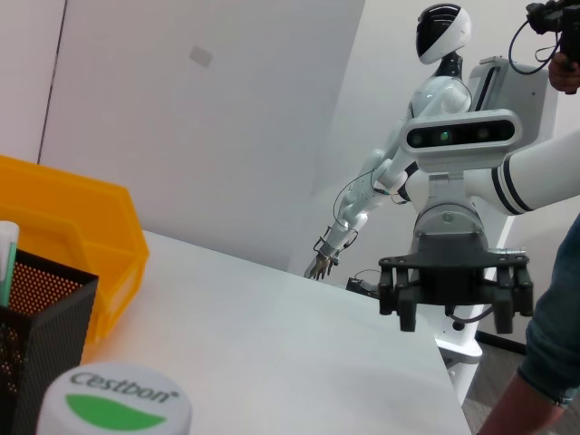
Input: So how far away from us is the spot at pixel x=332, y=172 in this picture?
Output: about 263.2 cm
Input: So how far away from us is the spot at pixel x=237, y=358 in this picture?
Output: about 51.8 cm
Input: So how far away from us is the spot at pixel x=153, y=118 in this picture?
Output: about 80.1 cm
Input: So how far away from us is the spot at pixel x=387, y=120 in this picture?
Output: about 256.4 cm
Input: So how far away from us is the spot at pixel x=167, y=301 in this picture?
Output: about 59.4 cm
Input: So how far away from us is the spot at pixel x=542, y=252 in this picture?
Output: about 284.4 cm
